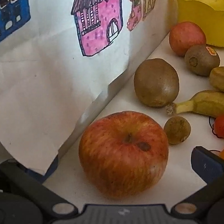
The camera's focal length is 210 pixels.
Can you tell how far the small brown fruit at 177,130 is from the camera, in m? 0.196
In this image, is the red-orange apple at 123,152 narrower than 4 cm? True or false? false
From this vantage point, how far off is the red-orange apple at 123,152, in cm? 13.2
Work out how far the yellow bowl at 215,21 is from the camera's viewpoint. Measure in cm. 37.2
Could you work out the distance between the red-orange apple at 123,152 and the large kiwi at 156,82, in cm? 12.1
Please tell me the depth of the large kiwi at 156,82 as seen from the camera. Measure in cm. 23.4
